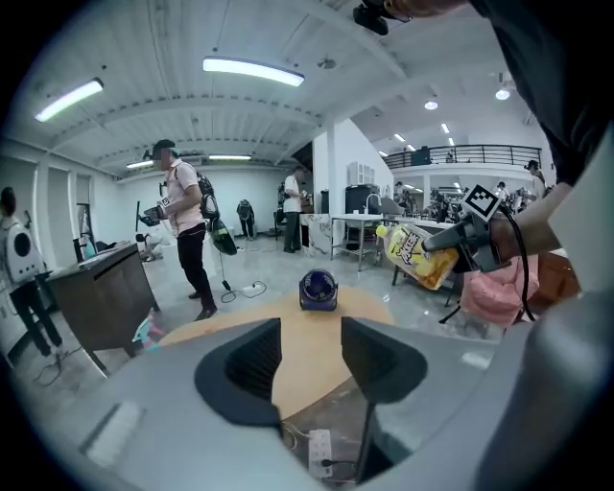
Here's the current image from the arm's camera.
Which is closer: the spot at (379, 178), the spot at (189, 216)? Tell me briefly.
Looks like the spot at (189, 216).

Which is closer: the spot at (242, 314), the spot at (196, 272)? Tell me briefly.
Looks like the spot at (242, 314).

Which is closer: the spot at (249, 247), the spot at (297, 287)? Tell me briefly.
Looks like the spot at (297, 287).

